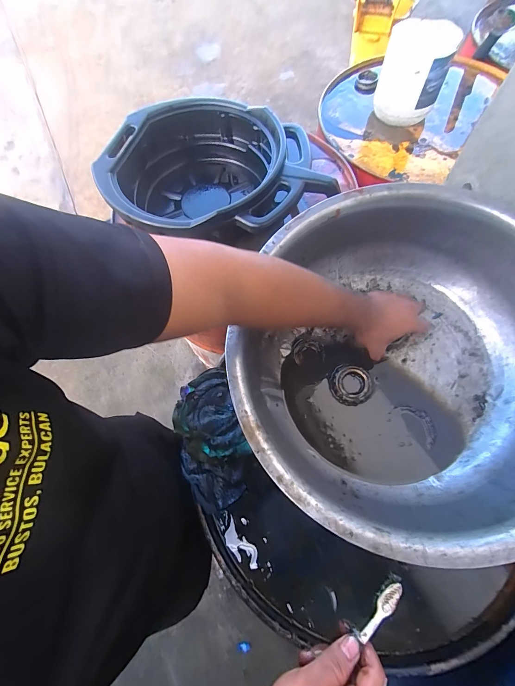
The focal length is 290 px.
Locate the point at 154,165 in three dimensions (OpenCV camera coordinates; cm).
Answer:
(-25.8, -44.8, 73.9)

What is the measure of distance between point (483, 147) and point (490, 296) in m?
0.238

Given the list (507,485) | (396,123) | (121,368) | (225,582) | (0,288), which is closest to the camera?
(0,288)

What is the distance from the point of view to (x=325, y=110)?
86.9cm

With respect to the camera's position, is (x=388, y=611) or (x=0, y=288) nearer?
(x=0, y=288)

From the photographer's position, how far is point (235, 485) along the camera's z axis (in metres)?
0.472

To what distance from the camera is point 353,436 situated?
490 mm

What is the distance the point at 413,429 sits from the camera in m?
0.492

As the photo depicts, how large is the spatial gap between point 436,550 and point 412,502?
0.100 m

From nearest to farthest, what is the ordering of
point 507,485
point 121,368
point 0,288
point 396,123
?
point 0,288 → point 507,485 → point 396,123 → point 121,368

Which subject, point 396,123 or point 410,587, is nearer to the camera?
point 410,587

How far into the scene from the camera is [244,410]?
0.390 m

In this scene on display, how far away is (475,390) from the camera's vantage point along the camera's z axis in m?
0.513

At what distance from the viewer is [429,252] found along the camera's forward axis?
0.545m

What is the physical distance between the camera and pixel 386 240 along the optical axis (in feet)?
1.794

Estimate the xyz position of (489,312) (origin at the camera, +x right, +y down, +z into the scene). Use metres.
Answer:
(0.416, -0.055, 0.526)

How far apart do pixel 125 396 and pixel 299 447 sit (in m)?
1.253

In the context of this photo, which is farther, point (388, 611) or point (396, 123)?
point (396, 123)

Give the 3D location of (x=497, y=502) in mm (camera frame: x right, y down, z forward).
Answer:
(321, 213, 393)

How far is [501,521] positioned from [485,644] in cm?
17.8

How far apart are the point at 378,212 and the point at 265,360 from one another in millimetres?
317

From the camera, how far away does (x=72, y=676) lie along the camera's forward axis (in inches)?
8.10

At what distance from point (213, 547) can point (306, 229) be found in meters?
0.510
